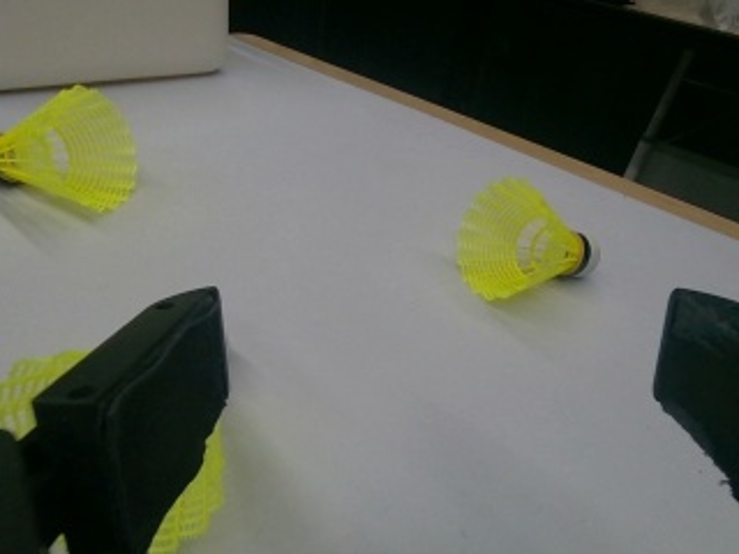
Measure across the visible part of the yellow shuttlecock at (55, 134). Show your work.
Physical span ≈ 5.4 cm
Endpoints: (42, 187), (67, 89)
Apparent span = √((67 − 42)² + (187 − 89)²) = 101 px
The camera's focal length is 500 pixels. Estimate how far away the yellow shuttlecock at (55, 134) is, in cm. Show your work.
Depth = focal length × physical span ÷ apparent span = 500 × 5.4 ÷ 101 = 26.7 cm
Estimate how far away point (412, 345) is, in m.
0.232
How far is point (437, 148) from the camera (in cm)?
43.2
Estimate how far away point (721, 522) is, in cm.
18.5
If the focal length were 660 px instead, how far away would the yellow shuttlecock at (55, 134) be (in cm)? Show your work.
Depth = focal length × physical span ÷ apparent span = 660 × 5.4 ÷ 101 = 35.3 cm
